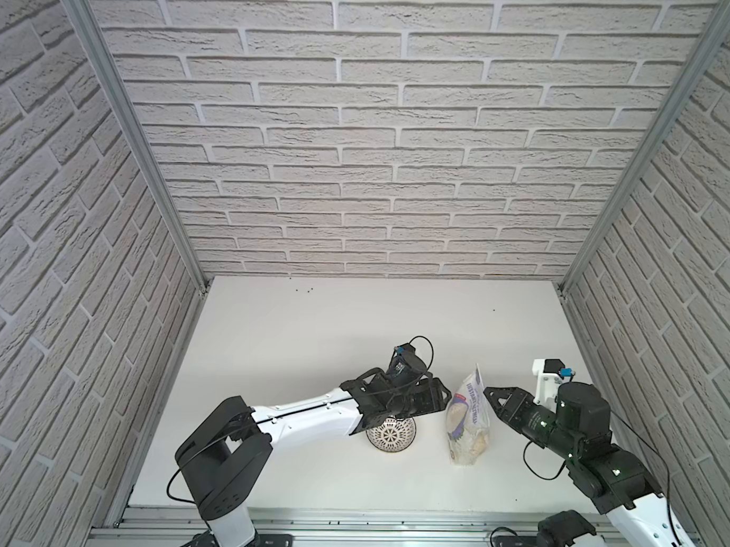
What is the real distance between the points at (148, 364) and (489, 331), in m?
0.950
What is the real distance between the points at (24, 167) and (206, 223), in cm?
49.9
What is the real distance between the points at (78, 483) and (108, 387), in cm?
18.9
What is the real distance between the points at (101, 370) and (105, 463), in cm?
20.2
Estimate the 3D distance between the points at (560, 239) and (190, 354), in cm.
112.4
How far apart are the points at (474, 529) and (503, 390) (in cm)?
32.8
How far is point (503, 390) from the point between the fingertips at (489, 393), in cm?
5.1
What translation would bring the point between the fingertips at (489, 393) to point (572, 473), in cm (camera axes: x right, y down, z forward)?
5.9, 8.0, -19.6
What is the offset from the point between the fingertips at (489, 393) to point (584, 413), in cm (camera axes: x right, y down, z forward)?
6.6, -1.2, -21.3
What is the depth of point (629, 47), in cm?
76.3
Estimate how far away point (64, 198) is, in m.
0.690
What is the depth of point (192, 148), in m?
0.928
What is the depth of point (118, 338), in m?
0.849
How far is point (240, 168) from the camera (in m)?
0.960
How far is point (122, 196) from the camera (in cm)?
86.2
